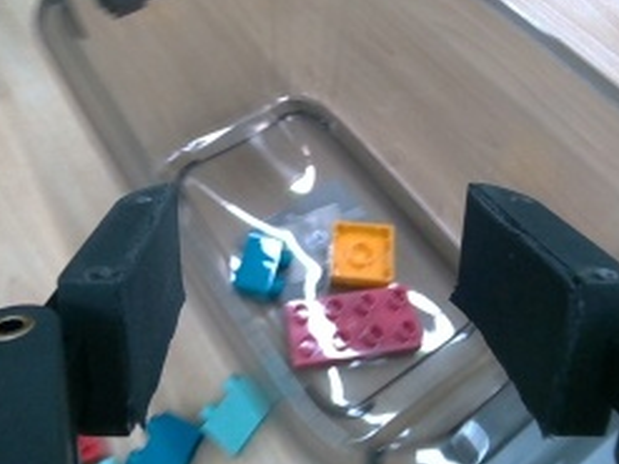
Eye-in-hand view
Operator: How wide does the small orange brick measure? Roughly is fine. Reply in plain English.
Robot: Something like 3 cm.
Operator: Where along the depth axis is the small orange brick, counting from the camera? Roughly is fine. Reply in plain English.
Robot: I'd estimate 29 cm.
